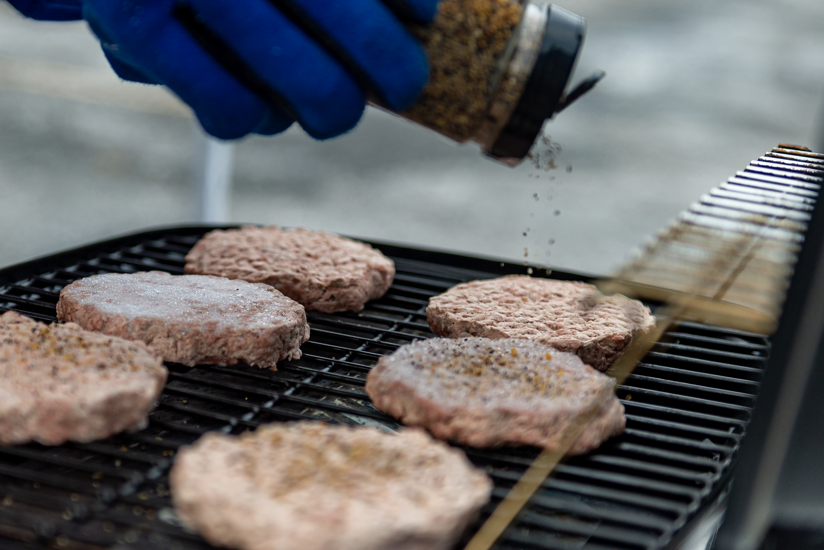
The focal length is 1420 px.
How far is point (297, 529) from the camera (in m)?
0.418
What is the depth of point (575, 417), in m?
0.508
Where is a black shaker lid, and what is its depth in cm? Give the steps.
Location: (543, 85)
Edges: (508, 158), (573, 15)
Size in pixels = sqrt((573 - 508)**2 + (158 - 15)**2) = 157 px
True size ~ 5.6 cm
Distance = focal length * true size / size in pixels = 1420 * 5.6 / 157 = 50.6 cm
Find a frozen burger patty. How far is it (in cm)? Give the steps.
Location: (329, 497)
Edges: (171, 488), (483, 504)
Size in pixels = sqrt((483 - 171)**2 + (504 - 488)**2) = 312 px
True size ~ 9.7 cm
Distance = focal length * true size / size in pixels = 1420 * 9.7 / 312 = 44.1 cm
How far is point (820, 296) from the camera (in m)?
0.406
